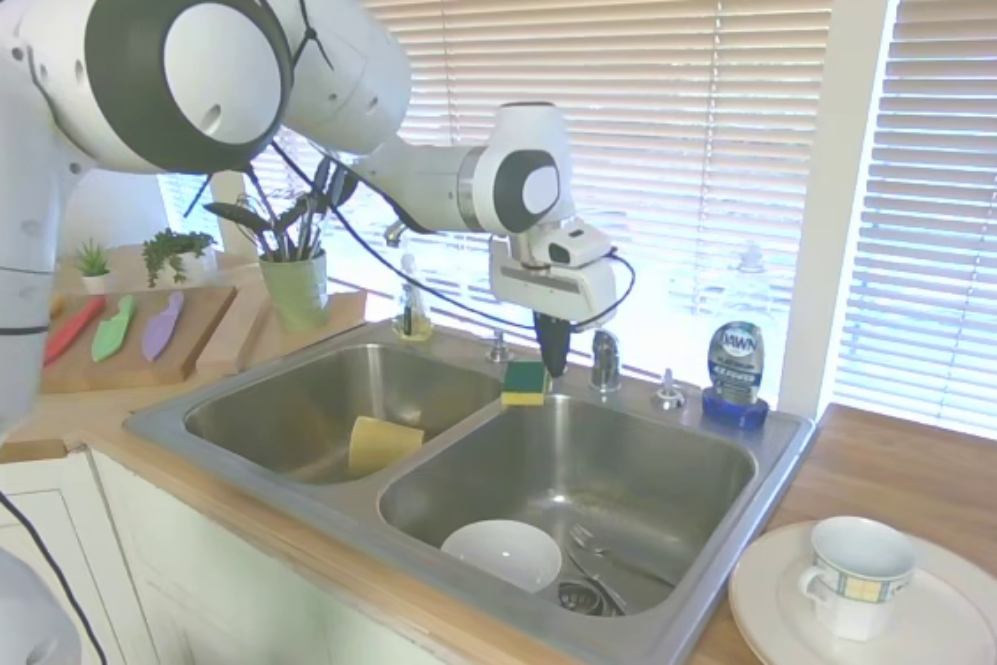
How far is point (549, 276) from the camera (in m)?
0.85
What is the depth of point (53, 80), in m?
0.36
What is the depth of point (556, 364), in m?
0.92
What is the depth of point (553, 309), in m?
0.86
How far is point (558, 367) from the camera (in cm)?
92.3
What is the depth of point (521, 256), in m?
0.83
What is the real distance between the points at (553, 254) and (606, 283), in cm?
7.0
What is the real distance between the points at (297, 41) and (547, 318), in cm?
49.1
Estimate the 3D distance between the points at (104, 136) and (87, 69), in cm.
3.8
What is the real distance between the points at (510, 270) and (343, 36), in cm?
44.6
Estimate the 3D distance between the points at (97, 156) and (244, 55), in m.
0.11
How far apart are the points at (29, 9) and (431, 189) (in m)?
0.40
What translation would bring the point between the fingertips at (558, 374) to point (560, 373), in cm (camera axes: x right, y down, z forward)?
0.2, -0.2, -1.0
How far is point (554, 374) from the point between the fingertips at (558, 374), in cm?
1.4
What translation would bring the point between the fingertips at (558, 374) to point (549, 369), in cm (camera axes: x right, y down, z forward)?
-1.2, -0.7, -0.9
